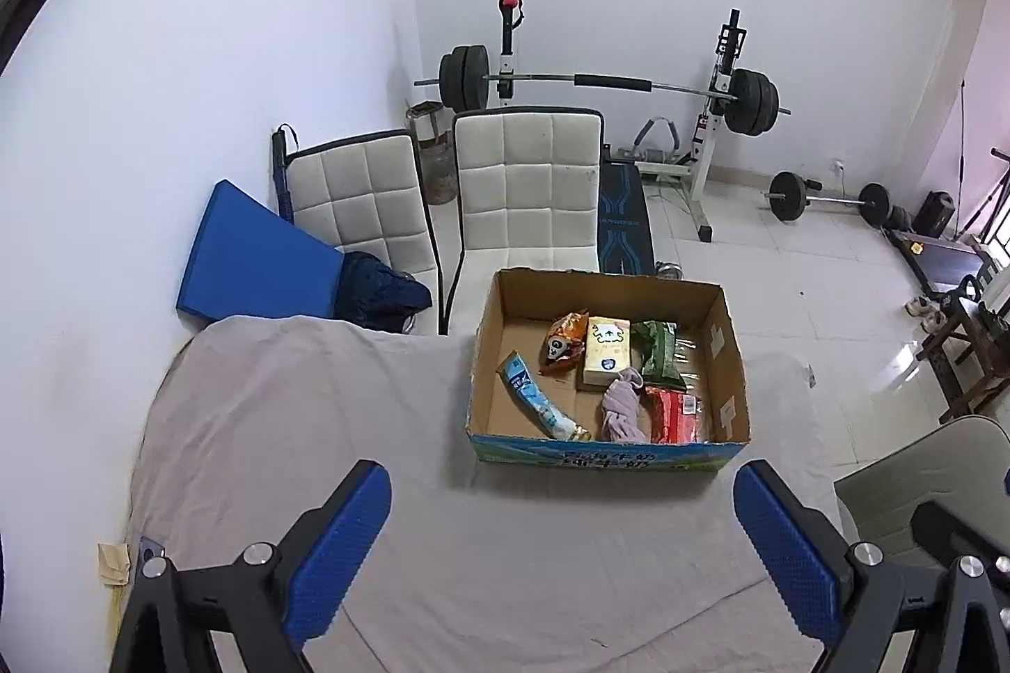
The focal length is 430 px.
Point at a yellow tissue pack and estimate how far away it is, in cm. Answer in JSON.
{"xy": [606, 349], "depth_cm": 59.6}
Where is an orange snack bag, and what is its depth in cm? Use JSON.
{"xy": [564, 343], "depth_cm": 59.0}
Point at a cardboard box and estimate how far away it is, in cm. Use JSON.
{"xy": [609, 458], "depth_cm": 49.0}
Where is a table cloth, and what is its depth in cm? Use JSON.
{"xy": [293, 422], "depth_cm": 54.0}
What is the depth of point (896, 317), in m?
1.73
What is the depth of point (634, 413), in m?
0.55
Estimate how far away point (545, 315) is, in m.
0.66
